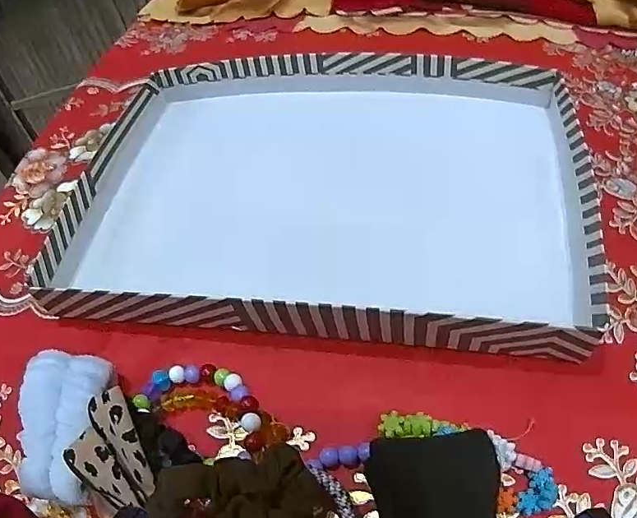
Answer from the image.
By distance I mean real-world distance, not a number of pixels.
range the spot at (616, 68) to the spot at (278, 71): 31.0 cm
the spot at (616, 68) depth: 40.1 cm
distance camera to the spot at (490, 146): 33.7 cm
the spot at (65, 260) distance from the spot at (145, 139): 13.5 cm
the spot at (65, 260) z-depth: 31.5 cm
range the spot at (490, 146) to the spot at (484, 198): 5.3 cm
